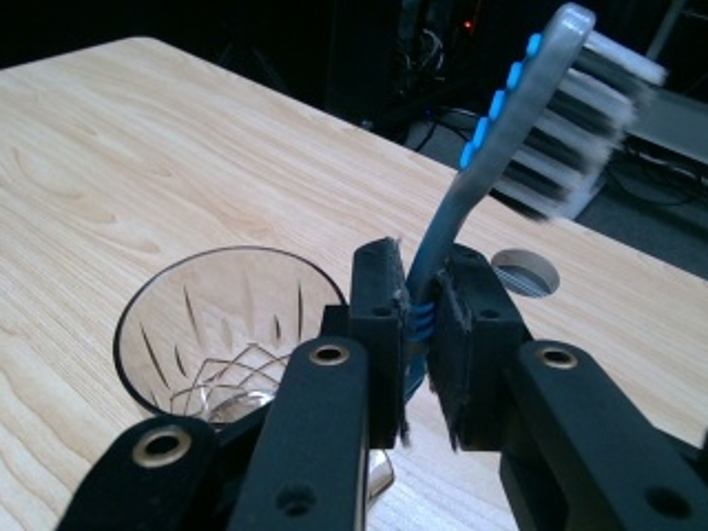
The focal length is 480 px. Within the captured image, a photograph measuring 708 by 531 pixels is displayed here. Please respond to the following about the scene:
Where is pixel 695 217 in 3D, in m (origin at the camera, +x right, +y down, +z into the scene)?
(1.155, -0.161, 1.563)

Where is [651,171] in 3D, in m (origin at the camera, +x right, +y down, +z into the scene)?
(1.126, -0.356, 1.761)

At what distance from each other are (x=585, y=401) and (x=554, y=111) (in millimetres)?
47

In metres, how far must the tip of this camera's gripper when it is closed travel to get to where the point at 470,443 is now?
0.04

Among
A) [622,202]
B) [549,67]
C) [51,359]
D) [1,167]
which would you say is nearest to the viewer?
[549,67]

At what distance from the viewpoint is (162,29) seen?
127.1cm

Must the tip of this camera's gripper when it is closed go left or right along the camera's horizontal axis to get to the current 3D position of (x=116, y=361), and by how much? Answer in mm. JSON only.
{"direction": "left", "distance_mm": 87}

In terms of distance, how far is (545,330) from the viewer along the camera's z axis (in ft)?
0.99

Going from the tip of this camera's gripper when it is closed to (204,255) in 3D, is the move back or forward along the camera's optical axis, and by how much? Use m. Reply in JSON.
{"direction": "forward", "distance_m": 0.078}

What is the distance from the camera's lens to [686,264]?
138.3 cm

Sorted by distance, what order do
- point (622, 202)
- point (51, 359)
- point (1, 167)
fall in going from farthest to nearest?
point (622, 202), point (1, 167), point (51, 359)

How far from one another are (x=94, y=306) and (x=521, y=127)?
0.953 feet

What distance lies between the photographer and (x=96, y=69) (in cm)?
53.7

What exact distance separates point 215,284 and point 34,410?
130mm

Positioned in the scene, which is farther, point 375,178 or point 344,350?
point 375,178

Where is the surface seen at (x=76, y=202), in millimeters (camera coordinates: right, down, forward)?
(-207, -47, 367)

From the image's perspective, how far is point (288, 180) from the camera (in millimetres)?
407

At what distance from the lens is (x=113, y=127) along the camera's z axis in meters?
0.45

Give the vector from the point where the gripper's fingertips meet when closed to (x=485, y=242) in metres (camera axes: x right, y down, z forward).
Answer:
(0.087, -0.024, 0.252)

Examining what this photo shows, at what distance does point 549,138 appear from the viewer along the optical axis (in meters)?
0.08

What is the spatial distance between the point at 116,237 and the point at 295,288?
8.04 inches

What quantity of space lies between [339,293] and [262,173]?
259mm

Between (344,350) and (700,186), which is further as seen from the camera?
(700,186)

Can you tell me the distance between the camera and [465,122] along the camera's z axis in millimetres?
1915

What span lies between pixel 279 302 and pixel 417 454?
0.11 metres

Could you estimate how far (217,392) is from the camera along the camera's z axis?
0.22 m

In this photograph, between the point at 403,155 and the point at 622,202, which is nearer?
the point at 403,155
